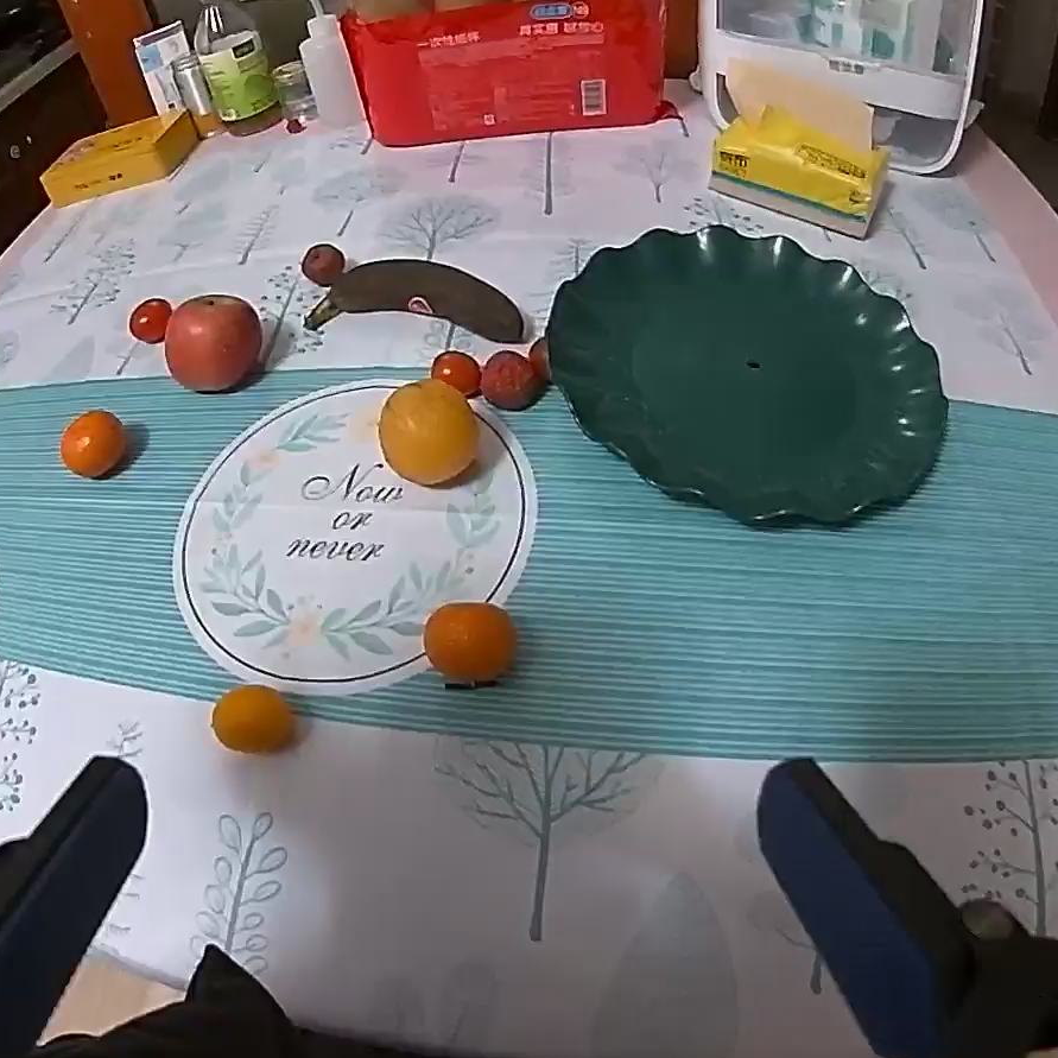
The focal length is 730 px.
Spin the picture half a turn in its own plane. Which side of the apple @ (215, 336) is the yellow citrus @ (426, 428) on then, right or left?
left
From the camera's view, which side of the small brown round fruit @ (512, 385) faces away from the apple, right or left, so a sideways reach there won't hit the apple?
right
